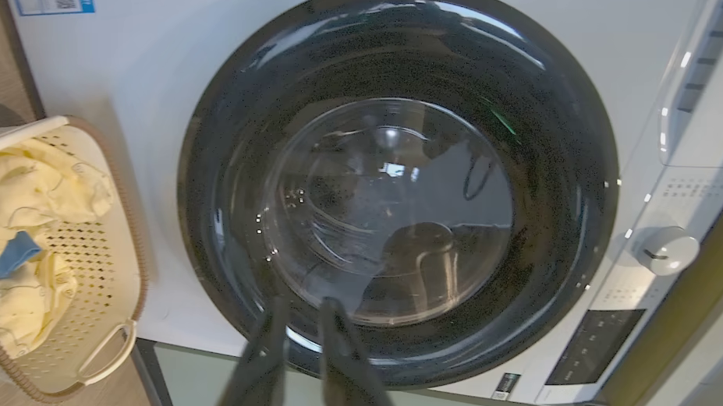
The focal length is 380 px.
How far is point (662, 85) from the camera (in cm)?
33.3
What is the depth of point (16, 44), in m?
0.460
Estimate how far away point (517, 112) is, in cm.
36.0
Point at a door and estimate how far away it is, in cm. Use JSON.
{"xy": [401, 185], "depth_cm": 45.6}
